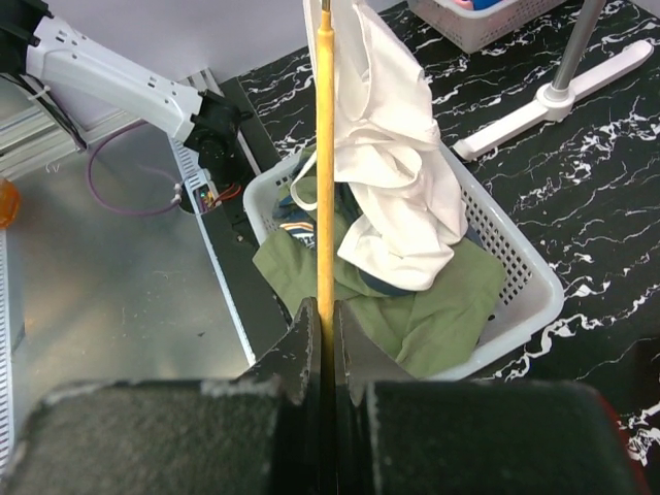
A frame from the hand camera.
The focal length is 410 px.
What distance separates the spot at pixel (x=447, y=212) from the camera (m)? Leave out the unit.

0.436

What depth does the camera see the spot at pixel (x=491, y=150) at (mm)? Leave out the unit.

630

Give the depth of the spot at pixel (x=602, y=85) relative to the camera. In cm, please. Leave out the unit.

64.3

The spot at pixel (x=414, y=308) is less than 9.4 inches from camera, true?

No.

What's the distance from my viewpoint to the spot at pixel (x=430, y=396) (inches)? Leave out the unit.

1.3

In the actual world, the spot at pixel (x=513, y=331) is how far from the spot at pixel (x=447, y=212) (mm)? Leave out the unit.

138

